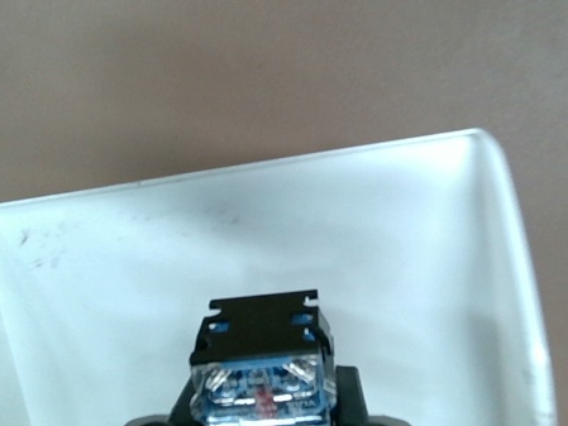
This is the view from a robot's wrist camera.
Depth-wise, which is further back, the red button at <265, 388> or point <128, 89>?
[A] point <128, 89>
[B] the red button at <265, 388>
A

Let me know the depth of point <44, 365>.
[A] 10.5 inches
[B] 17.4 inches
A

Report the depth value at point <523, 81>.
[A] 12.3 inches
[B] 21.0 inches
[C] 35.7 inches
A

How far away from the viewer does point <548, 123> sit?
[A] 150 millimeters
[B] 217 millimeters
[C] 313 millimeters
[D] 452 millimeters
C

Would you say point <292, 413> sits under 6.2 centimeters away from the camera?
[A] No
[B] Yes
A

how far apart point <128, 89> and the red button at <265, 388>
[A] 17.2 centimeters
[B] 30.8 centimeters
B

